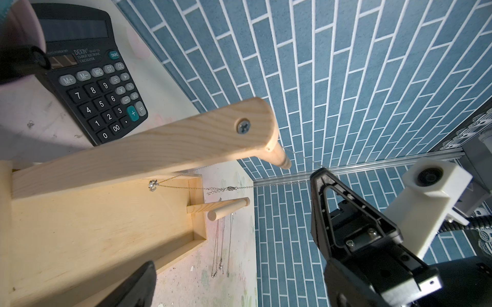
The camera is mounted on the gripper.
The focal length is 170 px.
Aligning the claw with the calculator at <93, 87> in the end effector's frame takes 7.6 inches to the left and 2.8 inches up.
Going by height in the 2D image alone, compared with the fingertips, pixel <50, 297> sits lower.
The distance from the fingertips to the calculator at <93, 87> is 10.9 inches.
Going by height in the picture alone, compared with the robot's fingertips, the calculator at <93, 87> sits higher.
